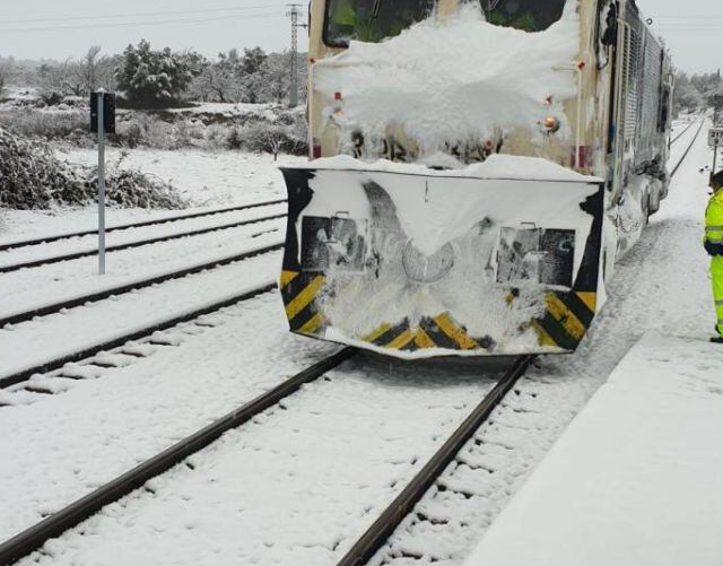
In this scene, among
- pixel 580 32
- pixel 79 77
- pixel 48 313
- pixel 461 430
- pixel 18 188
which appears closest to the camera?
pixel 461 430

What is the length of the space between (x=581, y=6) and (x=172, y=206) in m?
13.6

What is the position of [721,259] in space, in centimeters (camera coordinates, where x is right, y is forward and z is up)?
(320, 759, 21)

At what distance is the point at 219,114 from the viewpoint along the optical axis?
1743 inches

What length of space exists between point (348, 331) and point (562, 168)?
2.11 metres

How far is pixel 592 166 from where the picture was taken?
277 inches

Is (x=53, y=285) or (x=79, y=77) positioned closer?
(x=53, y=285)

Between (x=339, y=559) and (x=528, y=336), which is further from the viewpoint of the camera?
(x=528, y=336)

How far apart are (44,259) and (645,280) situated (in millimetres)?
7894

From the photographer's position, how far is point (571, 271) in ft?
21.8

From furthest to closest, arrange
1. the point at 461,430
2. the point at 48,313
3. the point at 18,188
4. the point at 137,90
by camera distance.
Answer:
1. the point at 137,90
2. the point at 18,188
3. the point at 48,313
4. the point at 461,430

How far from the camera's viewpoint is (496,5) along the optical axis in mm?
6956

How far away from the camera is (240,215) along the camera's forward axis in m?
17.5

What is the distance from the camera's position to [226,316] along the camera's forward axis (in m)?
8.66

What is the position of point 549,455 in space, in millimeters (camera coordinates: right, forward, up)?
(1063, 4935, -972)

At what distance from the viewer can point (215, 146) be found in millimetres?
34688

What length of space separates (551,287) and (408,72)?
2109 millimetres

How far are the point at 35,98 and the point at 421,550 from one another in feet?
169

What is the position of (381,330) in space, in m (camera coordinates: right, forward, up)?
(0.16, 6.89, -0.37)

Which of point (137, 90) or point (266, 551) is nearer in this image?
point (266, 551)

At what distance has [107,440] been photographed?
5476 millimetres

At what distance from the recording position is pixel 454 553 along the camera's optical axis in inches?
165

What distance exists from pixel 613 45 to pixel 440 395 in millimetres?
3274
